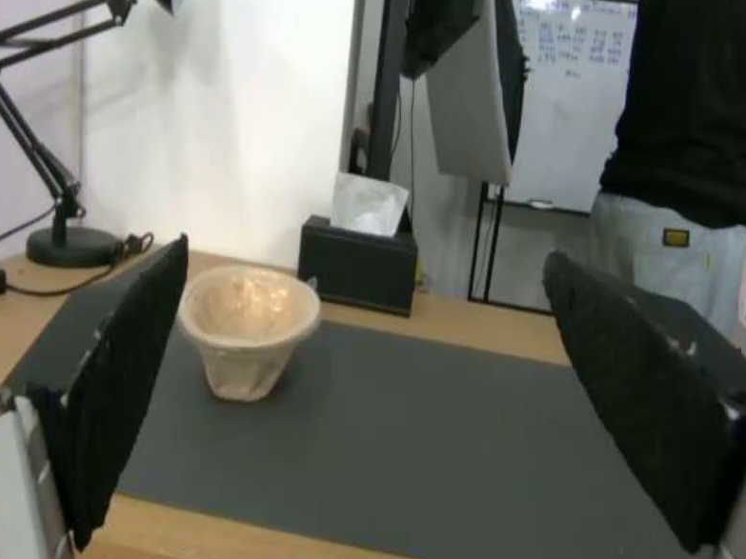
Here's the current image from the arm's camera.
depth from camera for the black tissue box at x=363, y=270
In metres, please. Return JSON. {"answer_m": 0.771}
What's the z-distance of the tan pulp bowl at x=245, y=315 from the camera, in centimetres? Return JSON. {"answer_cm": 56.8}
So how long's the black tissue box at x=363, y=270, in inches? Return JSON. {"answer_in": 7.7}
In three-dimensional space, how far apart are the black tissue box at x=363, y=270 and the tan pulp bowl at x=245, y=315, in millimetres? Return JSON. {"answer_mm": 262}
